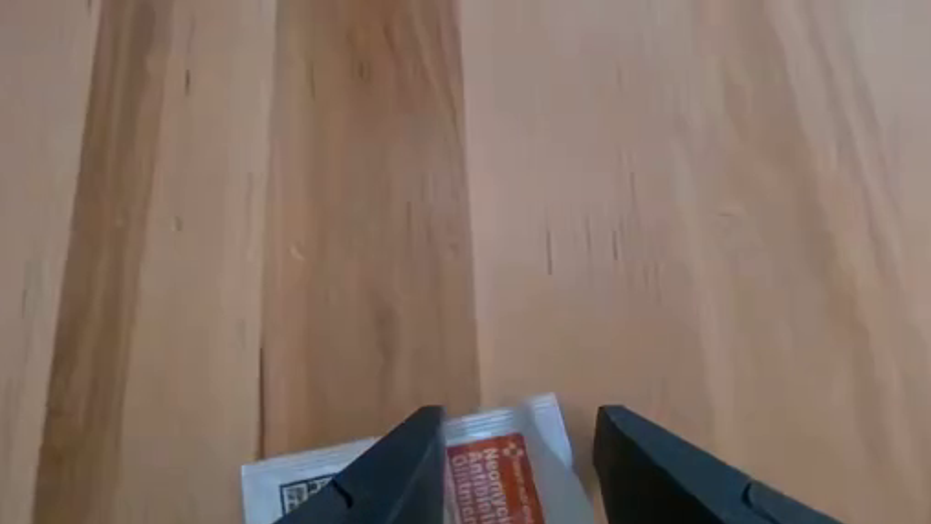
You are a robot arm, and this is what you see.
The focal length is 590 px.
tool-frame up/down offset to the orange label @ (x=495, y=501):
down by 0.4 inches
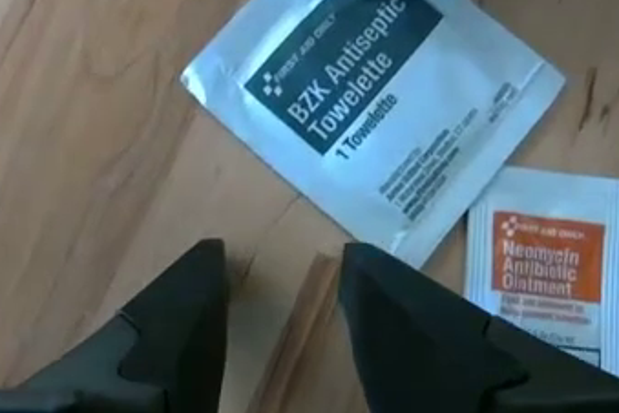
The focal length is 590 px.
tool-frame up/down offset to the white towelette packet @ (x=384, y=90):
up by 1.2 inches
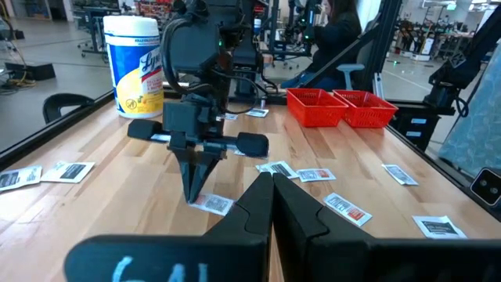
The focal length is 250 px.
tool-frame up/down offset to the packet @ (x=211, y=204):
down by 5.5 inches
